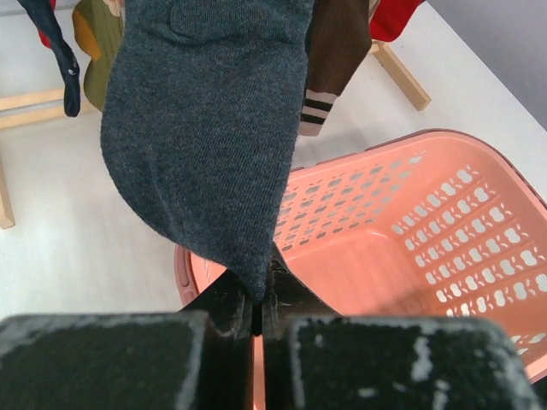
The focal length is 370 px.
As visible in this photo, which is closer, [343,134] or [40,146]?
[40,146]

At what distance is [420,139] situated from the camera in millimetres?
325

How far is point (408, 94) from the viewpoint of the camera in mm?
601

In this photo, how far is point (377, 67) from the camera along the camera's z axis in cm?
62.8

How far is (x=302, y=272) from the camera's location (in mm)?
421

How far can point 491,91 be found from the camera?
65.3 cm

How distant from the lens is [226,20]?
0.380 ft

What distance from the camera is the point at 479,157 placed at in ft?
1.087

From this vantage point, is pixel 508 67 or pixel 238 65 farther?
pixel 508 67

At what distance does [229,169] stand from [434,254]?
37.1cm

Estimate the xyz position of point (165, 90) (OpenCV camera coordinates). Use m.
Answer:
(-0.035, -0.037, 0.117)

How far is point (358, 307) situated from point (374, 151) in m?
0.190

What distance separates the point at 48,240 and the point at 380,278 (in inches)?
14.91

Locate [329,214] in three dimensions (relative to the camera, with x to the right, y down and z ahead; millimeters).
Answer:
(57, 10, 381)

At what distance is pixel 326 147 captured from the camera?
52.5 centimetres

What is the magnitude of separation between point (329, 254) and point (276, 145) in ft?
1.154

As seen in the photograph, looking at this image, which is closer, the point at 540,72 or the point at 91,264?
the point at 91,264
